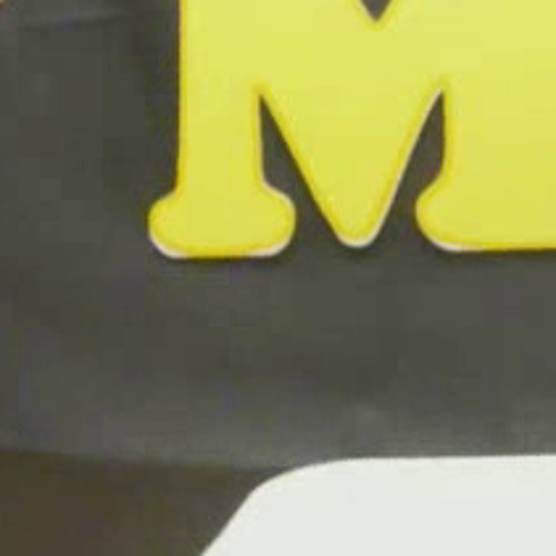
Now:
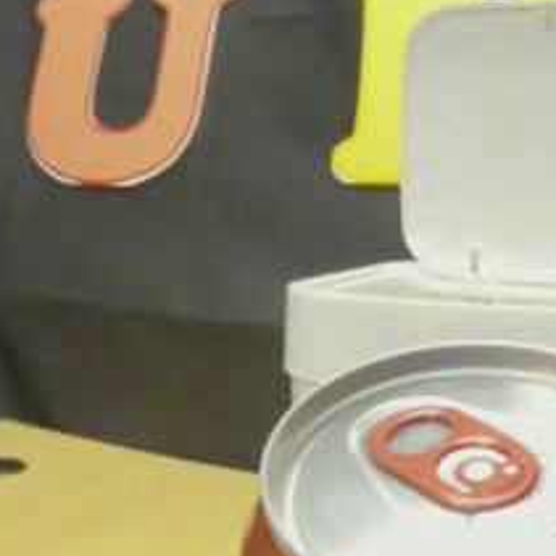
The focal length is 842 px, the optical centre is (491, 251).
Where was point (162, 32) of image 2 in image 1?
out of view
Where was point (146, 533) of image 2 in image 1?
out of view
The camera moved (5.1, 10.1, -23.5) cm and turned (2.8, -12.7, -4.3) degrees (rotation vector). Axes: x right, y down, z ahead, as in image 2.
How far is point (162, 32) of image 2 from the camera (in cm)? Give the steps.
In image 1: out of view, so can't triangulate
Estimated depth ≈ 92.6 cm
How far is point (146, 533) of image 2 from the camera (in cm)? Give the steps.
In image 1: out of view, so can't triangulate
Estimated depth ≈ 68.0 cm
